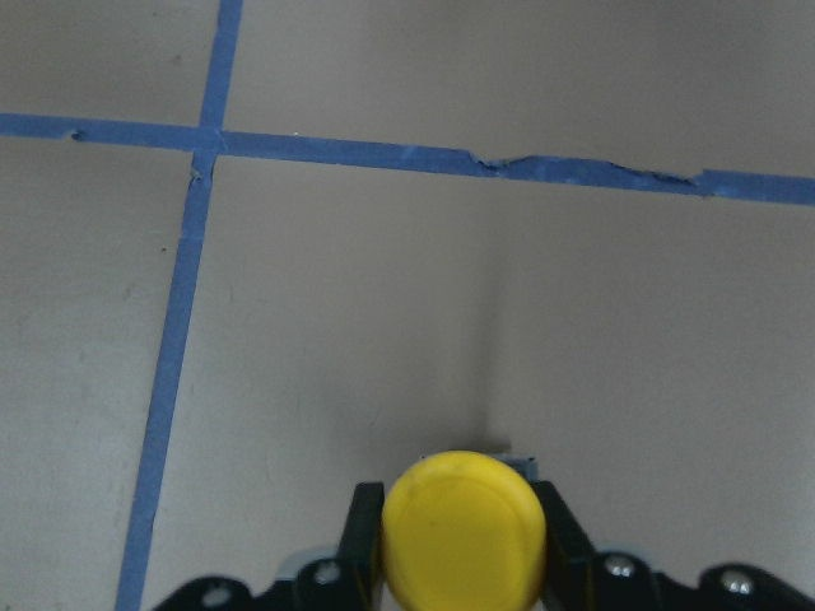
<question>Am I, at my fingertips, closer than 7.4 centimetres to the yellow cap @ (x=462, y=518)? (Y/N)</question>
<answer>Y</answer>
